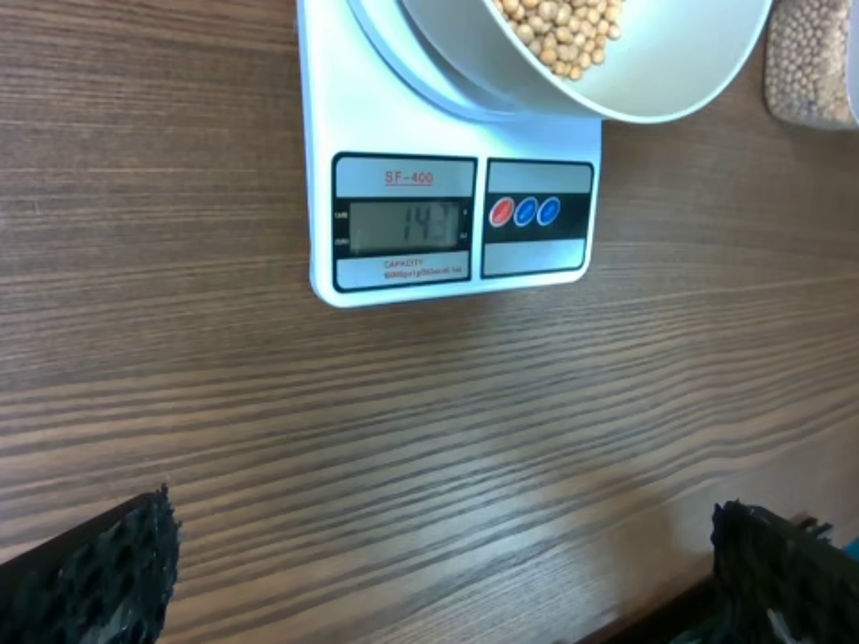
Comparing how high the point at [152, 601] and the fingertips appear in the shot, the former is lower.
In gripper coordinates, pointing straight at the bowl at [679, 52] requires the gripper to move up.
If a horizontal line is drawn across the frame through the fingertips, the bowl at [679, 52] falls above it.
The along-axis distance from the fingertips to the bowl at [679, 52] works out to 18.9 centimeters.
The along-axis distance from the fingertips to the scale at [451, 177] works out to 18.2 centimeters.
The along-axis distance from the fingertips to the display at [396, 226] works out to 16.4 centimeters.
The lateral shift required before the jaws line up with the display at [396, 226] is 2.6 centimeters left.
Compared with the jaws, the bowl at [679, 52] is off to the right.
